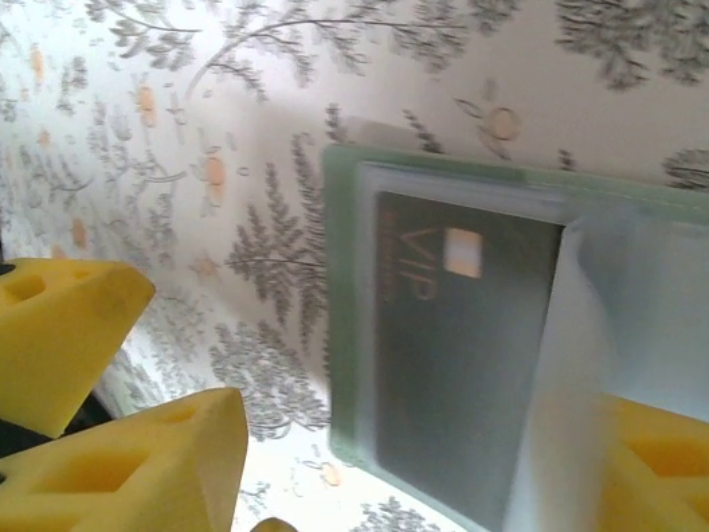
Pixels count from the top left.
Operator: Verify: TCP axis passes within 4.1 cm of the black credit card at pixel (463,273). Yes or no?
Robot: Yes.
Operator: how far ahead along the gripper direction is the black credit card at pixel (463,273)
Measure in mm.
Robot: 36 mm or so.
